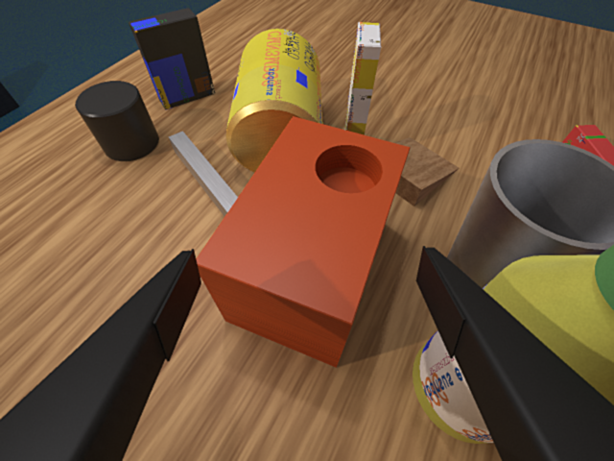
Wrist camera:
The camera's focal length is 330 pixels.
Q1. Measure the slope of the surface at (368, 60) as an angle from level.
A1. 90°.

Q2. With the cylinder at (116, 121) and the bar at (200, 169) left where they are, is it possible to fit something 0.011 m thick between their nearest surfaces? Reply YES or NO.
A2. YES.

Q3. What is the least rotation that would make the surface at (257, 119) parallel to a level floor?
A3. 90°.

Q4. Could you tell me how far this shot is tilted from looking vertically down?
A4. 35°.

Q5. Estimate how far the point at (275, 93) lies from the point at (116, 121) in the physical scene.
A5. 0.132 m.

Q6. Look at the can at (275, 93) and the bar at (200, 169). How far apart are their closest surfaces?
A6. 0.018 m.

